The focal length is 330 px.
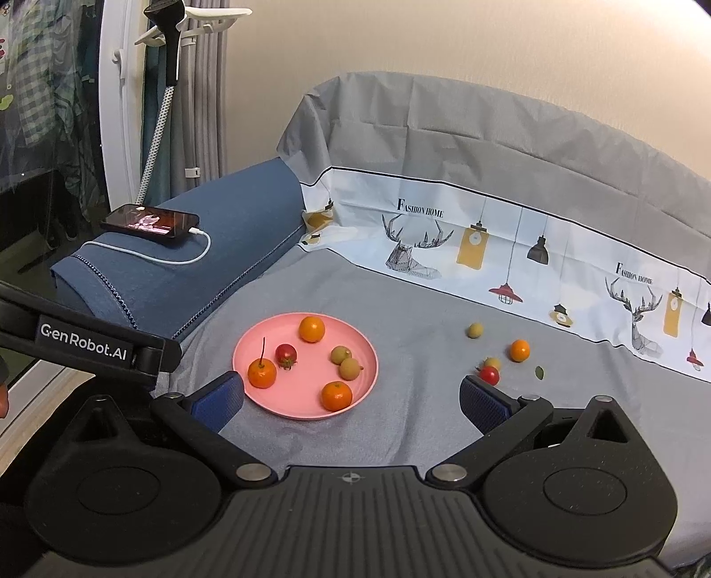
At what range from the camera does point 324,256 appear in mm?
719

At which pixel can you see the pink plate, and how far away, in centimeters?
[267,403], 40.2 centimeters

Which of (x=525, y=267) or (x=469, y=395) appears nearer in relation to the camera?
(x=469, y=395)

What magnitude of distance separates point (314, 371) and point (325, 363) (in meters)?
0.022

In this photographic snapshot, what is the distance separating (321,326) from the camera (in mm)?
502

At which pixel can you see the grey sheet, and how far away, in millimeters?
(422,427), 399 millimeters

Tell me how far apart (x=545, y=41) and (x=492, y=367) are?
0.863m

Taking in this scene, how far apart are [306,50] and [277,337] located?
910 millimetres

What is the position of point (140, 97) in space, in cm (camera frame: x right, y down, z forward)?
(-68.2, -64.3, 75.6)

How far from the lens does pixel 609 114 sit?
0.605 meters

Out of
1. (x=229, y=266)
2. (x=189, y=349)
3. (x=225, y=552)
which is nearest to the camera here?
(x=225, y=552)

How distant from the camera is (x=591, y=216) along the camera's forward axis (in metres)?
0.663

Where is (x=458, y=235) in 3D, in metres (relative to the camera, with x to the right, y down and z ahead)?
(0.254, -0.150, 0.769)

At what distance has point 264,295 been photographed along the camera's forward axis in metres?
0.570

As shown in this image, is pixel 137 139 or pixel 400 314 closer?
pixel 400 314

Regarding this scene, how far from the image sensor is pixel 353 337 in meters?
0.507

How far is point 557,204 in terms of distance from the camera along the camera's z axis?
68.3cm

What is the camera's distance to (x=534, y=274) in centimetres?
71.6

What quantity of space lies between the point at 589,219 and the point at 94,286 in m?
0.989
